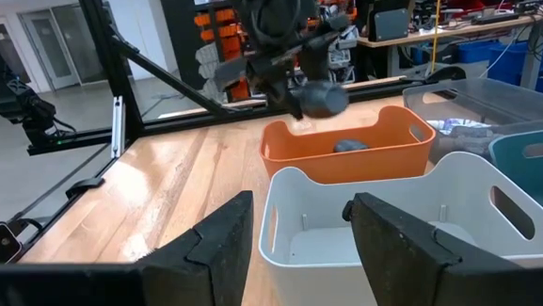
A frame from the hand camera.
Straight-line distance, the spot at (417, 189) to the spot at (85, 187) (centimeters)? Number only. 59.4
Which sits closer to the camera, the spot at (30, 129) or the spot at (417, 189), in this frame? spot at (417, 189)
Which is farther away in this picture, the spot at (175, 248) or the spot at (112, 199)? spot at (112, 199)
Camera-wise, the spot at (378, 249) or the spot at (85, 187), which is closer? spot at (378, 249)
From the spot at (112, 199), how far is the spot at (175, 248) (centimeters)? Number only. 55.8
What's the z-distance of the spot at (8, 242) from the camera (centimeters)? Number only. 39.2
